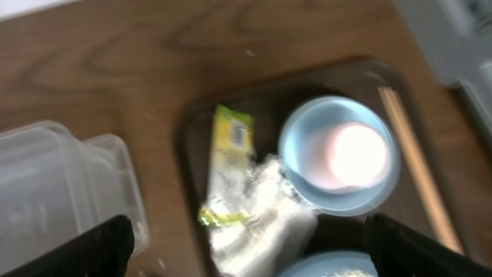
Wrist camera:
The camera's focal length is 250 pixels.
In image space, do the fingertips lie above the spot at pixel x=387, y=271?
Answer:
yes
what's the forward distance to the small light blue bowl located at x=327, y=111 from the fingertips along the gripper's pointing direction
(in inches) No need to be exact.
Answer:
7
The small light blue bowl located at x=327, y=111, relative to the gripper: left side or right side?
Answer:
right
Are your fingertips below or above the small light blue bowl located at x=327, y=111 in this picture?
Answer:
below
